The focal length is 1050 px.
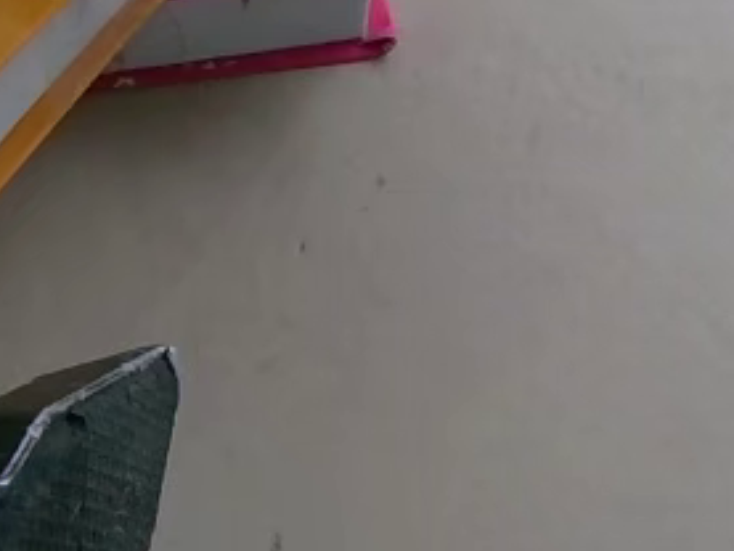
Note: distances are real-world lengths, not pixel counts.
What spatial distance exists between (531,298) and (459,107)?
0.044 m

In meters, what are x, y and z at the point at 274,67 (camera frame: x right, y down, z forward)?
(-0.018, -0.042, 0.212)

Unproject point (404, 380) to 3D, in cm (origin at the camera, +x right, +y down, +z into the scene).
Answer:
(0.7, 1.8, 18.4)

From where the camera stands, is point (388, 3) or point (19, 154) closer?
point (19, 154)

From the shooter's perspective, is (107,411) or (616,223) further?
(616,223)

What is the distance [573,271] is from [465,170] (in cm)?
2.9

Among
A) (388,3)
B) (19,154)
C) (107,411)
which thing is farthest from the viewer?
(388,3)

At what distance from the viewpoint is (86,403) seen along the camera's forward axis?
0.274ft

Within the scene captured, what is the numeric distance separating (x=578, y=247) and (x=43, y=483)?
140 millimetres

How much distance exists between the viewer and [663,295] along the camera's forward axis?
19.6 cm

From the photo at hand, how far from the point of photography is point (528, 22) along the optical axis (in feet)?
0.734

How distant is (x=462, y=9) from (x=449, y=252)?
60 mm

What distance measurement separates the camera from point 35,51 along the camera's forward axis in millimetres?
154

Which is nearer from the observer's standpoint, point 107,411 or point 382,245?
point 107,411

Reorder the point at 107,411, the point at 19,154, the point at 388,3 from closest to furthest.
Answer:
the point at 107,411 < the point at 19,154 < the point at 388,3

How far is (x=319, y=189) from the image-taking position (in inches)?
7.90

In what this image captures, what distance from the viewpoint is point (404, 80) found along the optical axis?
21.5cm

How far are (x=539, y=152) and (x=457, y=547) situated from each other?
8.1 cm

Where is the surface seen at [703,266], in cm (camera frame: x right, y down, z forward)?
(6.6, -0.2, 19.9)

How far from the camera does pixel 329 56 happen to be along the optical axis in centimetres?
21.4

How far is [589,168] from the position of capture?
0.681 ft

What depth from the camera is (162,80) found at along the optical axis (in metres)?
0.205

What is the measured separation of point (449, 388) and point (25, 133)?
8.1 centimetres
